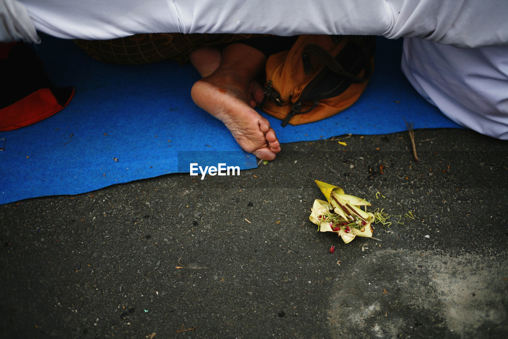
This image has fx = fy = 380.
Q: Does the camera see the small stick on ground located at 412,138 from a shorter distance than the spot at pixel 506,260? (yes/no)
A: no
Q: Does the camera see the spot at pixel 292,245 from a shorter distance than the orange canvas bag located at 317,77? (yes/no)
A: yes
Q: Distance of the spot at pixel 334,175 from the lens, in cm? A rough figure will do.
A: roughly 72 cm
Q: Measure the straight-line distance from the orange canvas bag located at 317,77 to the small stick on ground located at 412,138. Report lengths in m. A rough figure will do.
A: roughly 0.23 m
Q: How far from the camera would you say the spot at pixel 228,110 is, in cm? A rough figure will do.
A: roughly 70 cm
